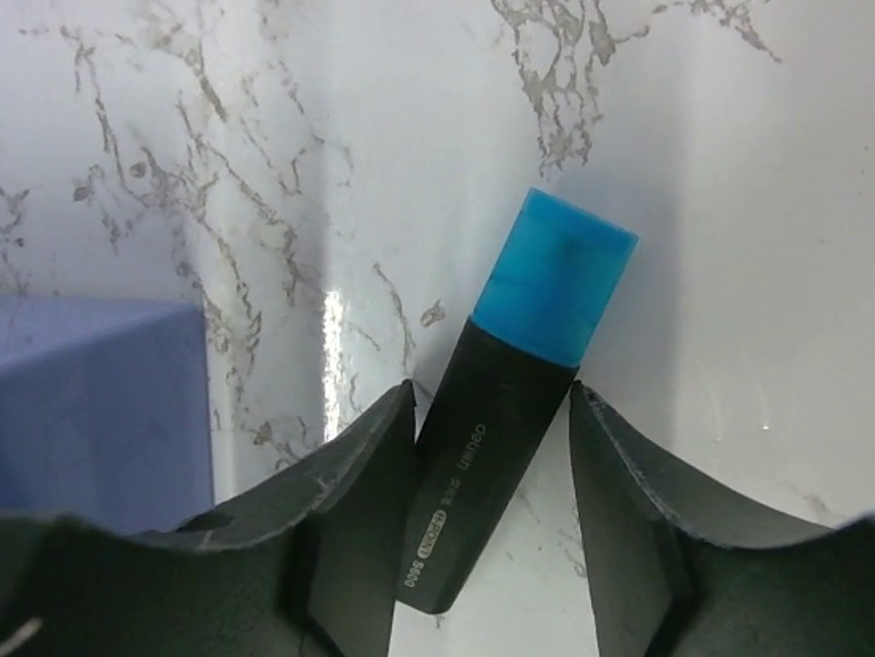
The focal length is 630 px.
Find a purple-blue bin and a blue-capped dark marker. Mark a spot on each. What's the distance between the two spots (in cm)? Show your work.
Purple-blue bin: pixel (99, 380), depth ≈ 11.7 cm
Blue-capped dark marker: pixel (563, 257), depth ≈ 13.2 cm
Difference across the image ≈ 9.3 cm
Depth difference = 13.2 - 11.7 = 1.5 cm
Total distance = sqrt(difference across the image^2 + depth difference^2) = sqrt(9.3^2 + 1.5^2) = 9.4 cm
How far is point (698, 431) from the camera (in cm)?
15.2
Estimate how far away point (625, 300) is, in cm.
14.8
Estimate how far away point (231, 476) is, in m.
0.164
